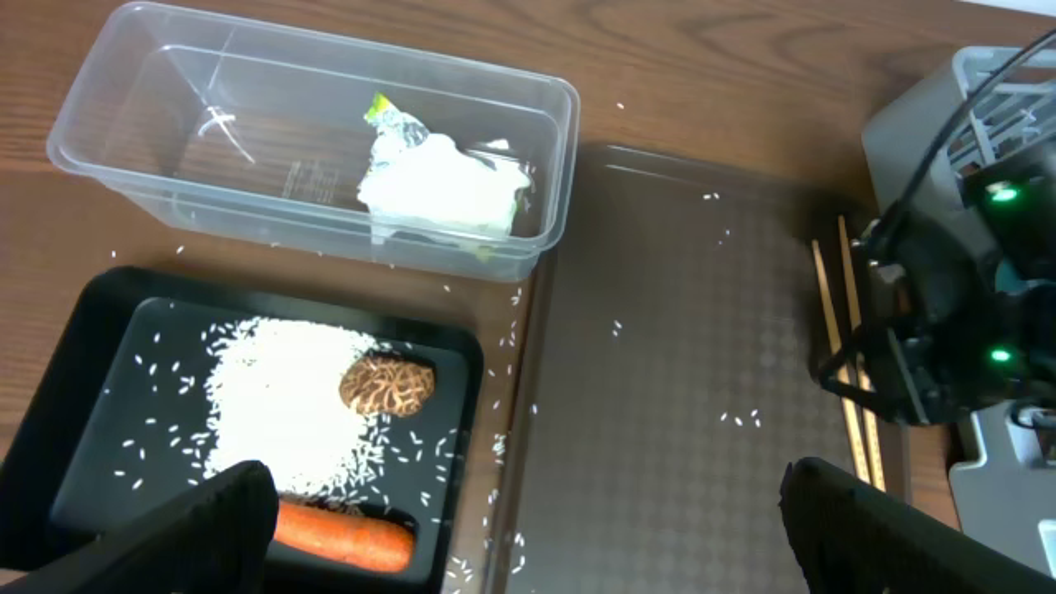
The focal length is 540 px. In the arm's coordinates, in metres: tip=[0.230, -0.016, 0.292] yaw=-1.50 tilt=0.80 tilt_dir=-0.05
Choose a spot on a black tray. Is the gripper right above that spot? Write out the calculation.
Black tray: pixel (68, 502)
Where the gripper would land: (478, 483)
Offset right in the picture: about -0.263 m
Offset up in the picture: about -0.013 m
Picture right, in the arm's axes = (cos(yaw), sin(yaw)) = (cos(-1.50), sin(-1.50)) = (0.071, -0.997)
Picture up, in the arm's axes = (-sin(yaw), cos(yaw)) = (0.997, 0.071)
Move = offset right * picture right + offset up * picture up = -0.263 * (0.071, -0.997) + (-0.013) * (0.997, 0.071) = (-0.032, 0.261) m
Goal = tip + move = (0.230, -0.016) + (-0.032, 0.261) = (0.198, 0.245) m
Length of the move = sqrt((-0.032)^2 + 0.261^2) = 0.263 m
Lined up (within 0.02 m)? 0.263 >= 0.02, so no
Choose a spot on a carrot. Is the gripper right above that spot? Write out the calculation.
Carrot: pixel (368, 543)
Where the gripper would land: (478, 483)
Offset right in the picture: about -0.068 m
Offset up in the picture: about -0.036 m
Picture right, in the arm's axes = (cos(yaw), sin(yaw)) = (cos(-1.50), sin(-1.50)) = (0.071, -0.997)
Picture up, in the arm's axes = (-sin(yaw), cos(yaw)) = (0.997, 0.071)
Move = offset right * picture right + offset up * picture up = -0.068 * (0.071, -0.997) + (-0.036) * (0.997, 0.071) = (-0.041, 0.065) m
Goal = tip + move = (0.230, -0.016) + (-0.041, 0.065) = (0.189, 0.049) m
Length of the move = sqrt((-0.041)^2 + 0.065^2) = 0.077 m
Lined up (within 0.02 m)? 0.077 >= 0.02, so no
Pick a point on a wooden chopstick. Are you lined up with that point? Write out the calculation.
Wooden chopstick: pixel (870, 447)
Where the gripper would land: (478, 483)
Offset right in the picture: about 0.297 m
Offset up in the picture: about 0.026 m
Picture right, in the arm's axes = (cos(yaw), sin(yaw)) = (cos(-1.50), sin(-1.50)) = (0.071, -0.997)
Picture up, in the arm's axes = (-sin(yaw), cos(yaw)) = (0.997, 0.071)
Move = offset right * picture right + offset up * picture up = 0.297 * (0.071, -0.997) + 0.026 * (0.997, 0.071) = (0.047, -0.294) m
Goal = tip + move = (0.230, -0.016) + (0.047, -0.294) = (0.277, -0.310) m
Length of the move = sqrt(0.047^2 + (-0.294)^2) = 0.298 m
Lined up (within 0.02 m)? 0.298 >= 0.02, so no
